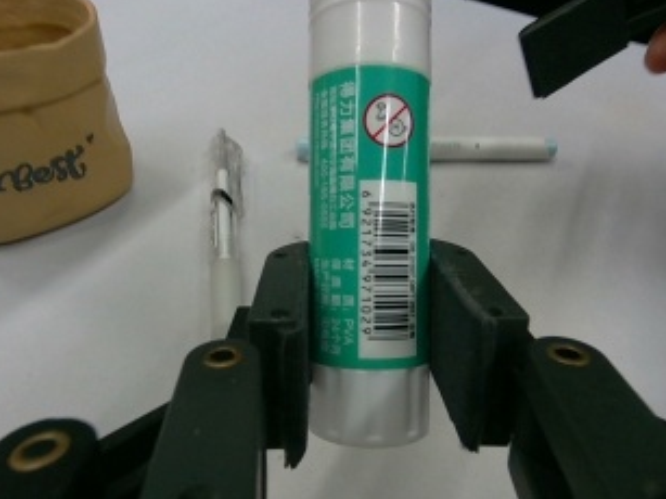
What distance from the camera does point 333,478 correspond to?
0.143 meters

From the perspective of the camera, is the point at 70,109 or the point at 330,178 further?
the point at 70,109

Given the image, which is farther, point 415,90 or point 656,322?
point 656,322

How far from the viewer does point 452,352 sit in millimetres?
77

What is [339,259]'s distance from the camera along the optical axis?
0.081 meters

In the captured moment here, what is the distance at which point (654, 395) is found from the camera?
173 mm

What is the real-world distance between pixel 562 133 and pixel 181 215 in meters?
0.239

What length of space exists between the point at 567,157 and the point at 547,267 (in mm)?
101

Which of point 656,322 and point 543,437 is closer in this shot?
point 543,437

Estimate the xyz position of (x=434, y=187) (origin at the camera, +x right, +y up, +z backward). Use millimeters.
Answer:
(53, 32, -248)

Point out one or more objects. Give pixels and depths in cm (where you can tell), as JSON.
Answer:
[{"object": "glue stick", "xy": [367, 205], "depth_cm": 8.0}, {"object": "clear mechanical pencil", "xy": [224, 233]}]

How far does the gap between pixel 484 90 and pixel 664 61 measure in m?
0.153

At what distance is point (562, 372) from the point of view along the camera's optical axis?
61 millimetres

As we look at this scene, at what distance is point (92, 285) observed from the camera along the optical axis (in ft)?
0.605

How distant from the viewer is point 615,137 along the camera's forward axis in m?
0.302

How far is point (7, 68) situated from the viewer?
0.495 feet

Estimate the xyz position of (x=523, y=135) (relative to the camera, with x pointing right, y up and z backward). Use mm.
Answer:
(119, 71, -293)

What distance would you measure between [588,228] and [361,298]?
0.200 meters
